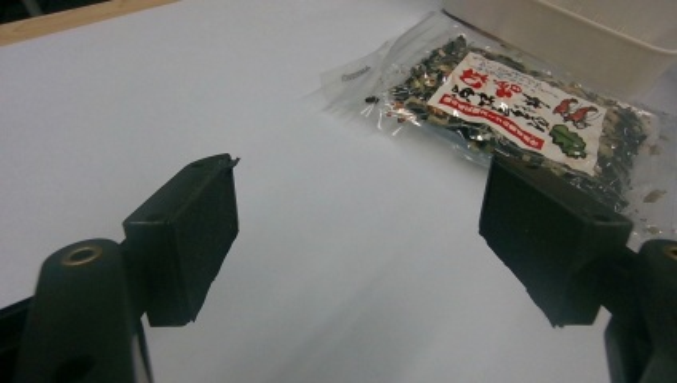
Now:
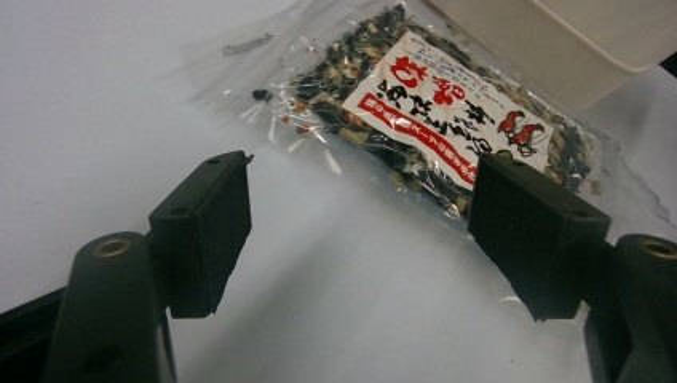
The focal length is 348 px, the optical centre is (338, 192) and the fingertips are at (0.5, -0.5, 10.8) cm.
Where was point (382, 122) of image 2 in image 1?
[458, 110]
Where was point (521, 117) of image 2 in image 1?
[574, 103]
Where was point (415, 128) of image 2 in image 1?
[483, 113]
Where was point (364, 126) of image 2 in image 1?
[445, 115]
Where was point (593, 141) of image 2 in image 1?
[650, 117]
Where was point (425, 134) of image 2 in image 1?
[492, 116]
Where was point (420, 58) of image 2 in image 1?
[482, 69]
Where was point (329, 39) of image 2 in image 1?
[411, 63]
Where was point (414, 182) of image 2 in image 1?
[487, 146]
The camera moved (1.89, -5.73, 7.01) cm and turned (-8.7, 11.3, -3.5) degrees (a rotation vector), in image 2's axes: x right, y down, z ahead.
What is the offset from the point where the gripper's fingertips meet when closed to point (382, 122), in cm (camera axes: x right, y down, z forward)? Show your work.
Same point in image 1: (458, 110)
Lens distortion: small
Without the rotation = (458, 110) rotated by (8.7, -11.3, 3.5) degrees = (395, 63)
Shift in y = 63 − 122 = -59 px
Pixels from centre = 63 − 192 = -129 px
Depth = (focal length × move down − pixels from centre × move ahead) ÷ shift = (348 × (-5.73) − (-129) × 7.01) ÷ (-59) = (-1994.04 − (-904.29)) ÷ (-59) = -1089.75 ÷ (-59) = 18.5 cm
Right of the camera = (x − centre x) × depth ÷ focal length = (382 − 338) × 18.5 ÷ 348 = 2.3 cm
Down from the camera = (y − centre y) × depth ÷ focal length = (122 − 192) × 18.5 ÷ 348 = -3.7 cm
From the fingertips = (right, down, depth) − fingertips = (2.3, -3.7, 18.5) − (0.5, -0.5, 10.8) = (1.8, -3.2, 7.7) cm
Between the fingers? no
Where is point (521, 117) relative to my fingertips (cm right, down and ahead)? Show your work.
Same point in image 1: (574, 103)
Lens distortion: small
Without the rotation = (574, 103) rotated by (8.7, -11.3, 3.5) degrees = (499, 69)
Shift in y = 69 − 117 = -48 px
Pixels from centre = 69 − 192 = -123 px
Depth = (focal length × move down − pixels from centre × move ahead) ÷ shift = (348 × (-5.73) − (-123) × 7.01) ÷ (-48) = (-1994.04 − (-862.23)) ÷ (-48) = -1131.81 ÷ (-48) = 23.6 cm
Right of the camera = (x − centre x) × depth ÷ focal length = (521 − 338) × 23.6 ÷ 348 = 12.4 cm
Down from the camera = (y − centre y) × depth ÷ focal length = (117 − 192) × 23.6 ÷ 348 = -5.1 cm
From the fingertips = (right, down, depth) − fingertips = (12.4, -5.1, 23.6) − (0.5, -0.5, 10.8) = (11.9, -4.6, 12.8) cm
Between the fingers? no
